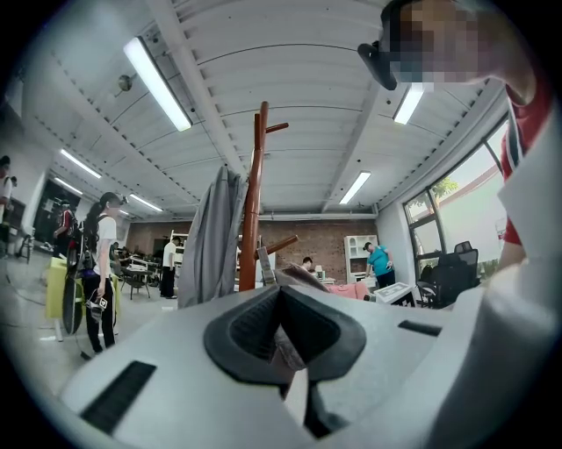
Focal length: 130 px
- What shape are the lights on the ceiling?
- Long, thin rectangles
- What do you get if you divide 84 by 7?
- 12
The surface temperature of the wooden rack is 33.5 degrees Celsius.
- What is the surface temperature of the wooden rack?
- The surface temperature of the wooden rack is 33.5 degrees Celsius.
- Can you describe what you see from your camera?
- I see a large room with a white ceiling and a brick wall at the back, with several people around, a wooden rack with grey cloth by it, and a gripper in the foreground.
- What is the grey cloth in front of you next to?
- The grey cloth is next to the brown wooden pole of a rack.
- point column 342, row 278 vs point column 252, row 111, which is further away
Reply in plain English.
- That would be point column 342, row 278.
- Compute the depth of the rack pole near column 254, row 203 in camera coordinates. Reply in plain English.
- About 0.29 meters.
